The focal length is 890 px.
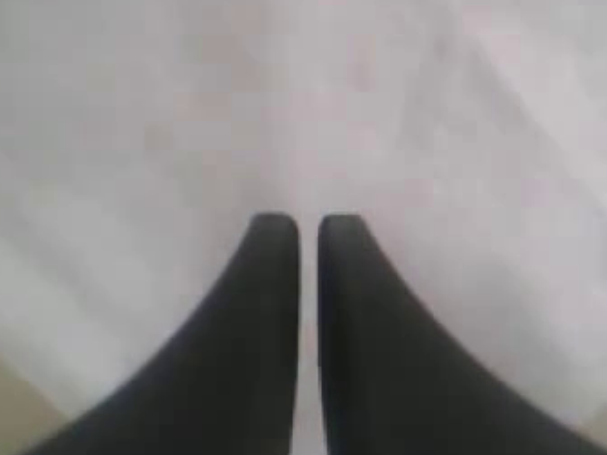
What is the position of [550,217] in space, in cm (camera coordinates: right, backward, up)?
(5.0, -18.2, 0.2)

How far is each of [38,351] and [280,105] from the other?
59 millimetres

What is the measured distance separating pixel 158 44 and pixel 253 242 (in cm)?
4.1

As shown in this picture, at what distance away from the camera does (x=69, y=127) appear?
0.143 meters

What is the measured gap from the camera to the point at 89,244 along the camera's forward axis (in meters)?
0.153

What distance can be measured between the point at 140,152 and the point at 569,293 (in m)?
0.099

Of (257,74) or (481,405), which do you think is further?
(257,74)

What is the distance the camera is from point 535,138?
172mm

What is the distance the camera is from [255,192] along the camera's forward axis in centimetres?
15.9

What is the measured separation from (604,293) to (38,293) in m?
0.118

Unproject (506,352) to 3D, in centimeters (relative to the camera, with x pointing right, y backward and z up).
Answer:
(4.3, -19.5, -2.6)

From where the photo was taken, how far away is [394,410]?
7.9 cm

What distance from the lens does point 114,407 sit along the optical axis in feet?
0.263

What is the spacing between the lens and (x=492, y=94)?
165 millimetres

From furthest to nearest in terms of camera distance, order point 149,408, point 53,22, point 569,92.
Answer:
point 569,92
point 53,22
point 149,408

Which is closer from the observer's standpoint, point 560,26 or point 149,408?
point 149,408

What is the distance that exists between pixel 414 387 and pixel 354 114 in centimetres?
8.2

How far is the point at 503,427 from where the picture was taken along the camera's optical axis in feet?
0.250

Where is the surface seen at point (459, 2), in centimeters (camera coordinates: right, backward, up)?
(2.8, -15.4, 4.0)

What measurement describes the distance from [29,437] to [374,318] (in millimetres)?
93

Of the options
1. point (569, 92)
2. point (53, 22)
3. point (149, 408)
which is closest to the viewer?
point (149, 408)

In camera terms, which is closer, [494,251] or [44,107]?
[44,107]

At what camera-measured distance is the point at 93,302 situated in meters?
0.158
